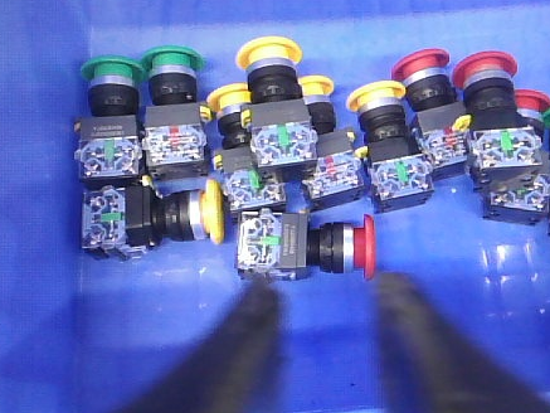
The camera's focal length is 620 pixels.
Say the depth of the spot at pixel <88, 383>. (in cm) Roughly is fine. Its depth is about 35 centimetres.
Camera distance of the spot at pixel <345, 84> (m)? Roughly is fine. About 0.40 metres from the camera.
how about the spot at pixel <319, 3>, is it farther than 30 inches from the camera No.
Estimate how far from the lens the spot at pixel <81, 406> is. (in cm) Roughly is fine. Estimated at 35 centimetres.
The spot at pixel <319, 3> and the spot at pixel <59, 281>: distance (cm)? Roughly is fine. About 25 centimetres.
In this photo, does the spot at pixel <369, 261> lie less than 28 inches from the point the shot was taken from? Yes.
